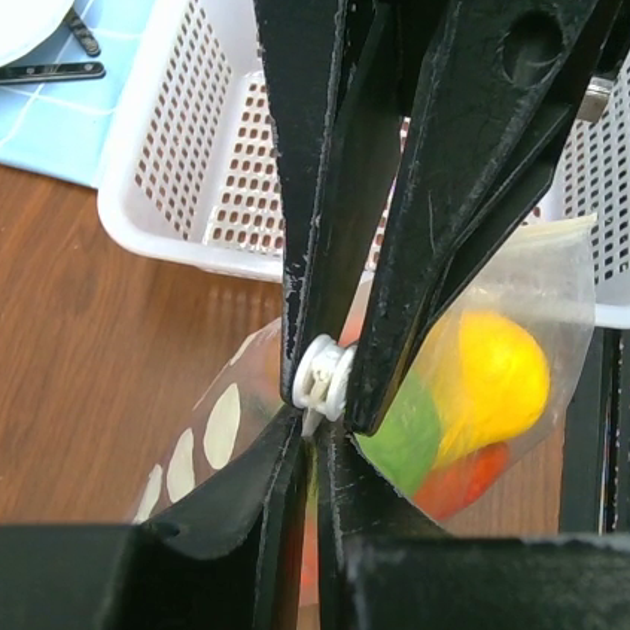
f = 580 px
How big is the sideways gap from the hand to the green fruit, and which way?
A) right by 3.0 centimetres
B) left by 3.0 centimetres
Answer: A) right by 3.0 centimetres
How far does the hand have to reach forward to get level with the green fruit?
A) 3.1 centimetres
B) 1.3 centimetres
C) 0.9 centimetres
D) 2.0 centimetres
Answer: A) 3.1 centimetres
